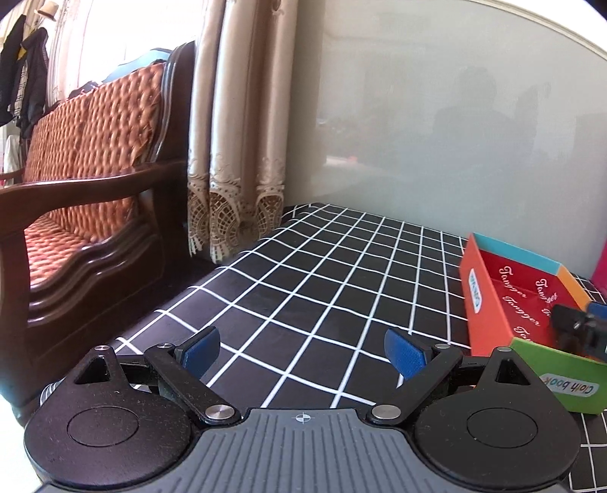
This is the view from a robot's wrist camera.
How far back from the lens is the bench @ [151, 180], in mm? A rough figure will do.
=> 519 mm
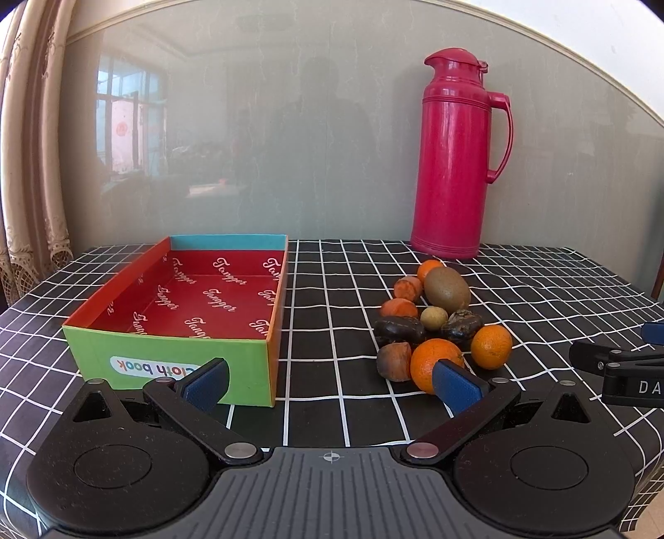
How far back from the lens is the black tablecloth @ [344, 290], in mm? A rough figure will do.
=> 378 mm
